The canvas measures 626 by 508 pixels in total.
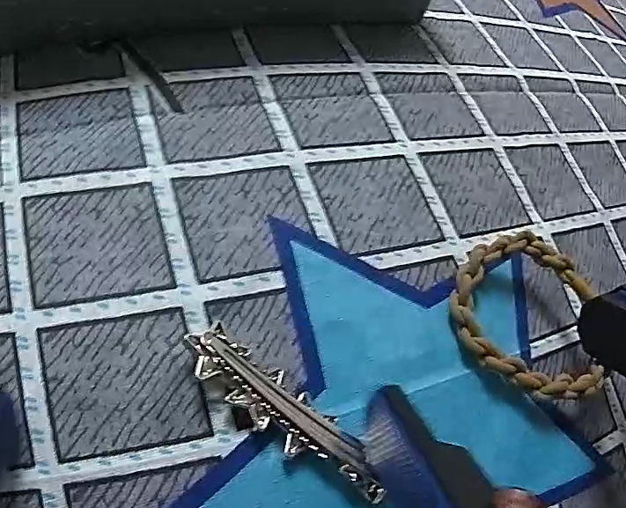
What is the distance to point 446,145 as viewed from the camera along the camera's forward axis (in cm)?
19.5

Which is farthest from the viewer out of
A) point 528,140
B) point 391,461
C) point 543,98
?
point 543,98

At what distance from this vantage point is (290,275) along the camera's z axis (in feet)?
0.49

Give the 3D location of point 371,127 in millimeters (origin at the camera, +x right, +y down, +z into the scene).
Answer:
(22, -44, 188)

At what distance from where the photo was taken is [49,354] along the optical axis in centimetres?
11.9

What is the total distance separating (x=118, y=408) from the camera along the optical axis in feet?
0.39

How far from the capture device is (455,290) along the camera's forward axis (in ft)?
0.53

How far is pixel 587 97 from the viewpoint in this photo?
252 mm

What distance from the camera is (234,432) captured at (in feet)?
0.41

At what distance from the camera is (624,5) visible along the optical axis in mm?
360

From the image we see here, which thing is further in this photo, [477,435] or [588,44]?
[588,44]

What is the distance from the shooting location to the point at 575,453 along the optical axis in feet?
0.50

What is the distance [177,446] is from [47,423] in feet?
0.10

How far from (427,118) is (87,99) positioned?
0.12 meters

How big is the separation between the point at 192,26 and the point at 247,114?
46mm

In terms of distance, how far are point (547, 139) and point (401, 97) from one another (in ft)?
0.24

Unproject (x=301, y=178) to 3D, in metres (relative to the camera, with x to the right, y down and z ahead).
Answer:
(-0.003, -0.023, 0.168)

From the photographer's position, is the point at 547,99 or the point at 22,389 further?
the point at 547,99

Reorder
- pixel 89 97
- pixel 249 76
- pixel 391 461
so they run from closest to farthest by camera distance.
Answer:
pixel 391 461 < pixel 89 97 < pixel 249 76

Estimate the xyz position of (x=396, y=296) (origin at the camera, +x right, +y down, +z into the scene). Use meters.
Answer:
(0.025, 0.012, 0.157)

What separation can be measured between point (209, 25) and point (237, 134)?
53mm

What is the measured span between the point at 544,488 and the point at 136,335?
12.6cm
